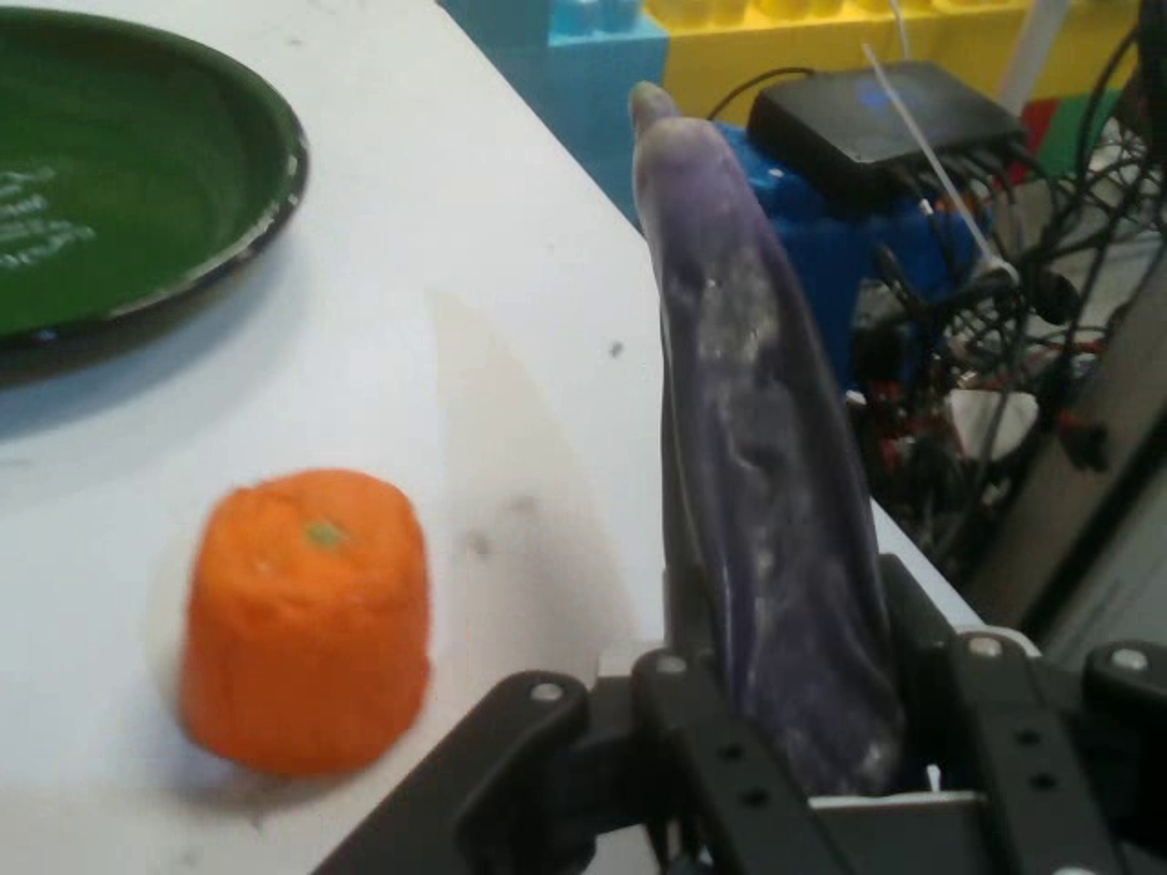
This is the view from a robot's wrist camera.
the eggplant range from camera: 17 cm
width of the carrot chunk: 5 cm
